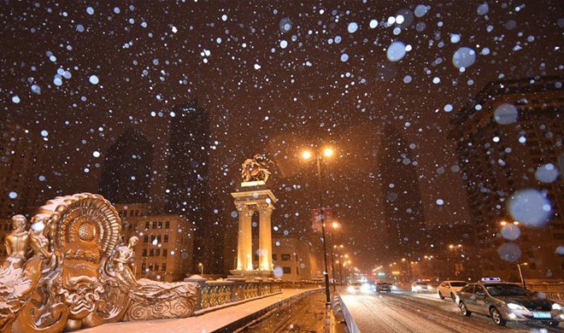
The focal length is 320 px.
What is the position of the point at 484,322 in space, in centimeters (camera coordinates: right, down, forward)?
(701, 538, 1088)

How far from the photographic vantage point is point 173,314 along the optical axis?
31.4ft

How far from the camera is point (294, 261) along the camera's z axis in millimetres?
77812

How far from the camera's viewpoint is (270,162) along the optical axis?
31.3m

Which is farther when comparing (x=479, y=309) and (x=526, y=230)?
(x=526, y=230)

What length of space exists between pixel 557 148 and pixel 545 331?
90862 millimetres

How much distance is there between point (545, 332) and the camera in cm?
868

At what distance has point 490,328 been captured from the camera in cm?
963

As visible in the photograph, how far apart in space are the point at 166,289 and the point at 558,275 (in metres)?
81.7

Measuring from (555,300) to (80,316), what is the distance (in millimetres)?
25505

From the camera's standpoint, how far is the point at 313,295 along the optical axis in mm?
30375

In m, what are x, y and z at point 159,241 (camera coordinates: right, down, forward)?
(-29.23, 17.82, 75.12)

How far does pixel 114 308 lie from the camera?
8586 millimetres

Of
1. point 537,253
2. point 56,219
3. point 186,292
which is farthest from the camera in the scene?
point 537,253

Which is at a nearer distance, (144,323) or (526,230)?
(144,323)

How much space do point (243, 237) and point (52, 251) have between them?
859 inches

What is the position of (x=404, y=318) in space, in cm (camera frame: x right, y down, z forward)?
(466, 577, 1198)

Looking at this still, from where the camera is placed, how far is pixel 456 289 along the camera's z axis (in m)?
20.8

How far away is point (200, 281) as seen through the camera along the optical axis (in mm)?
11180

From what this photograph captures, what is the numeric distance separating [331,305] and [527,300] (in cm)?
793

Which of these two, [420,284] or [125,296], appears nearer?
[125,296]

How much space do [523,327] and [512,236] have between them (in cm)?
7856

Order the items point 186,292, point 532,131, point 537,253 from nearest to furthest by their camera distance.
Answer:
point 186,292
point 537,253
point 532,131
